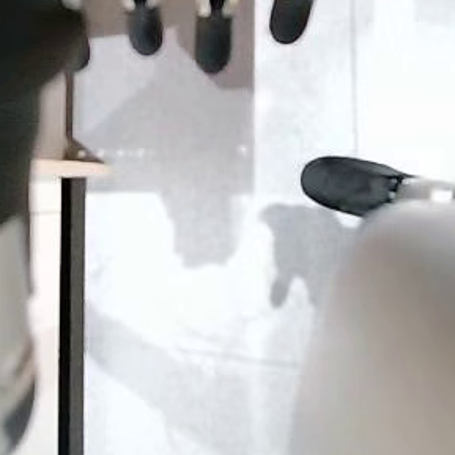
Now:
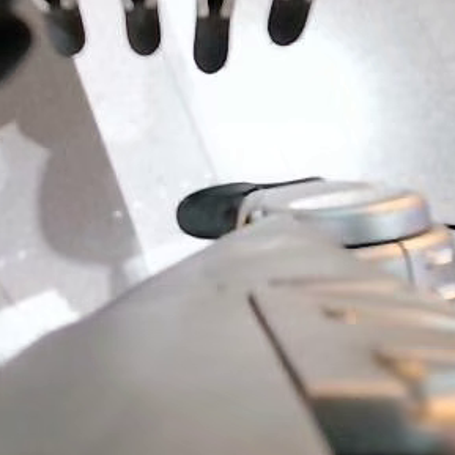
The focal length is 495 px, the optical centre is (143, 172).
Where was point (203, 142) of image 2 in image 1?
[360, 110]
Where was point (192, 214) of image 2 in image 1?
[319, 177]
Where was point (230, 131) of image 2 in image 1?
[393, 109]
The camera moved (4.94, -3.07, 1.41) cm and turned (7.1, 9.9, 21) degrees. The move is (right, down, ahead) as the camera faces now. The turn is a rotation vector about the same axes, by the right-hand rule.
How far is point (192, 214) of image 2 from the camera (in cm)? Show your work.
Same point in image 1: (319, 177)
Lens distortion: small
With the camera's turn undone = (319, 177) rotated by (-7.1, -9.9, -21) degrees = (231, 190)
Disparity in x = 231 - 192 = 39 px
Pixels from centre = 231 - 143 = 88 px
Depth = (focal length * move right - pixels from centre * move ahead) / disparity = (495 * 4.94 - 88 * 1.41) / 39 = (2445.3 - 124.08) / 39 = 2321.22 / 39 = 59.5 cm
